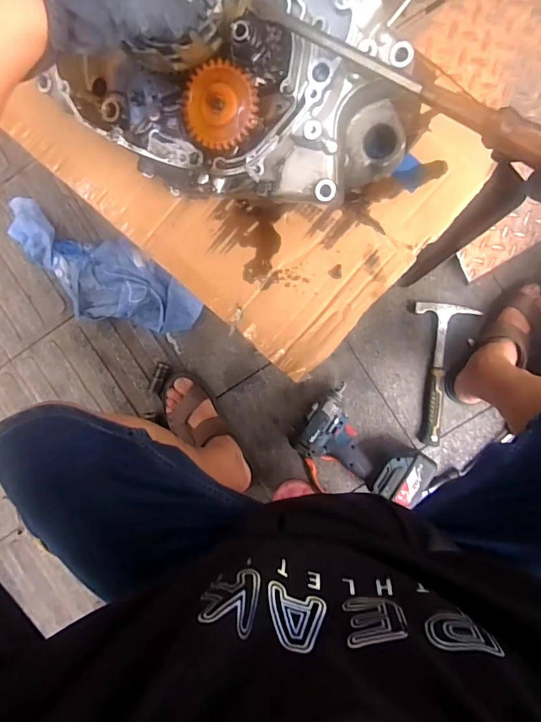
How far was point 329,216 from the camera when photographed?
0.509m

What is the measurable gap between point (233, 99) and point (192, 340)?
22.47 inches

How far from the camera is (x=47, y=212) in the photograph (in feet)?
2.869

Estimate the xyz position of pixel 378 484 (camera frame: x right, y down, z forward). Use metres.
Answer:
(0.197, 0.225, 0.795)

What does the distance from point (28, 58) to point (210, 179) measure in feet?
0.541

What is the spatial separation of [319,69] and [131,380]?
26.68 inches

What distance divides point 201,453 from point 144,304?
0.324 meters

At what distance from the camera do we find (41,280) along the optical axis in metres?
0.868

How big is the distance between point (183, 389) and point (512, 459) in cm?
57.4

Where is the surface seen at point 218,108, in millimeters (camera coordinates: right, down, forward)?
(-40, -197, 342)

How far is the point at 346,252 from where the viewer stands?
510 millimetres

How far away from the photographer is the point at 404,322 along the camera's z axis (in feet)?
2.755

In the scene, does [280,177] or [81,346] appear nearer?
[280,177]

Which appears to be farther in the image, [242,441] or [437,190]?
[242,441]

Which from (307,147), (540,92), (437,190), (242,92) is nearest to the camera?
(242,92)

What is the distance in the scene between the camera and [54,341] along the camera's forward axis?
888 millimetres

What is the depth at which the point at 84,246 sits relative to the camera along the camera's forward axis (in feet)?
2.748

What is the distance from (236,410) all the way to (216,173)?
0.568 meters

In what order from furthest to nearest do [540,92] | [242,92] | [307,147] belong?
[540,92] > [307,147] > [242,92]

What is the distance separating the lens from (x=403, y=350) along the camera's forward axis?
0.844m

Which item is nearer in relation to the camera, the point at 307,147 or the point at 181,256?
the point at 307,147

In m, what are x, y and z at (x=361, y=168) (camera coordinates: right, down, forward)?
(0.091, -0.191, 0.434)

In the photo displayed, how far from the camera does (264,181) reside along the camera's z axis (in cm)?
39.6
